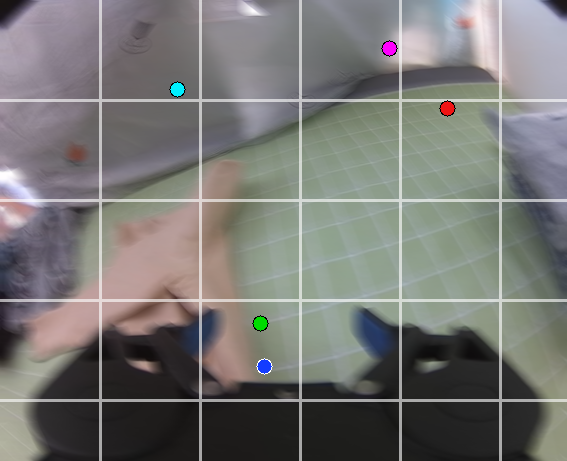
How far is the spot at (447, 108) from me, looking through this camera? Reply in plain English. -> The scene depth at the spot at (447, 108) is 388 mm.
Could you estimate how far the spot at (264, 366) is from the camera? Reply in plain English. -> The z-distance from the camera to the spot at (264, 366) is 208 mm.
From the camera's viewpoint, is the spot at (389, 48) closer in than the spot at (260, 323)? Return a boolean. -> False
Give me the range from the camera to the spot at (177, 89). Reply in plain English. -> The camera is separated from the spot at (177, 89) by 329 mm.
